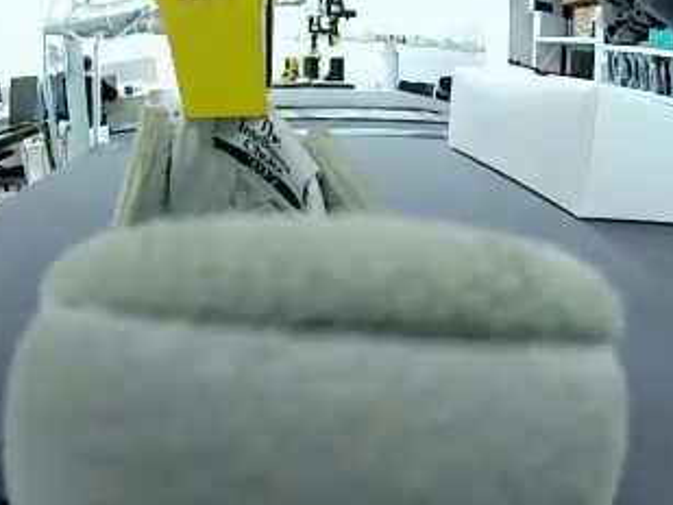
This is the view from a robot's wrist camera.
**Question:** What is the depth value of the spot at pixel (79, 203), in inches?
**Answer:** About 17.9 inches from the camera.

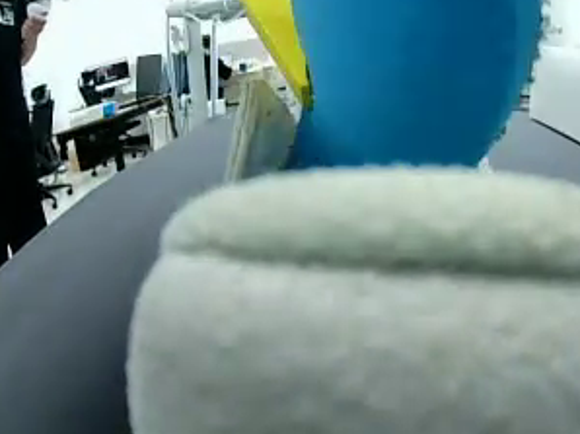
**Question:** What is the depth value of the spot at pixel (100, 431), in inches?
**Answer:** About 5.9 inches from the camera.

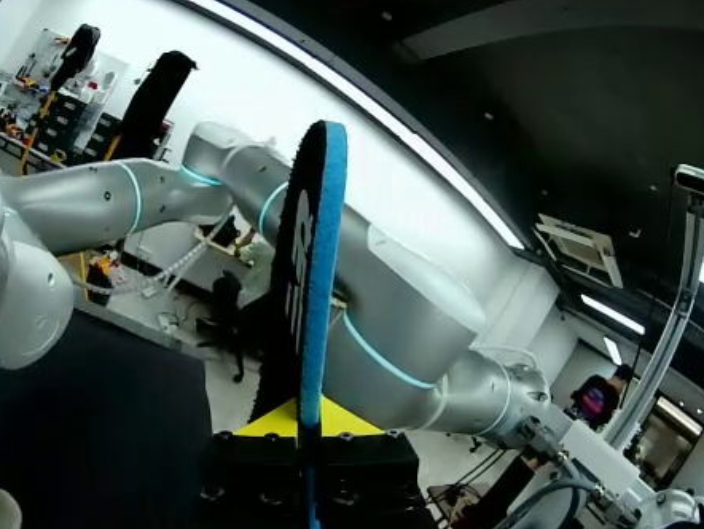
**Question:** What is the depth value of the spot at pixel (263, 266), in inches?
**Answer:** About 92.2 inches from the camera.

